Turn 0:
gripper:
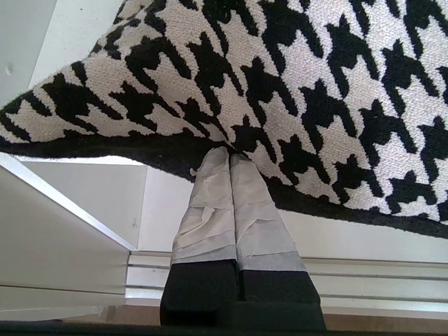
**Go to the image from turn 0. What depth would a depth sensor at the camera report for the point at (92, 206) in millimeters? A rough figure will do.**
Roughly 335 millimetres from the viewpoint.

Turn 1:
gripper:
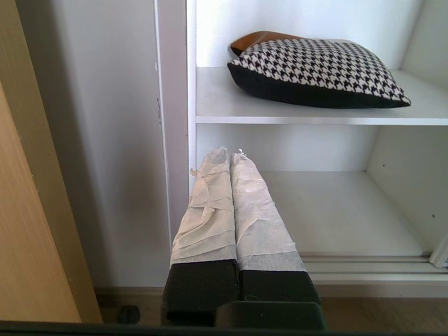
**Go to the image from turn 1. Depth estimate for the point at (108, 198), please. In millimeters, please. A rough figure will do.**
657 millimetres or so.

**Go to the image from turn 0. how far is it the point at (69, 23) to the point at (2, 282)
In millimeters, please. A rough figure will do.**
Around 209 millimetres, point to point.

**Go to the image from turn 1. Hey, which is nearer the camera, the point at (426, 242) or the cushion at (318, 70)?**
The nearer one is the cushion at (318, 70).

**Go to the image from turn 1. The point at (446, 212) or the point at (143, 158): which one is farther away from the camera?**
The point at (446, 212) is the farther one.

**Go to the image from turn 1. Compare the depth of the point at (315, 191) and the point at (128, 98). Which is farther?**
The point at (315, 191) is more distant.

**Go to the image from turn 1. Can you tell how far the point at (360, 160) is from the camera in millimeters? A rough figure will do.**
It's 1337 millimetres away.

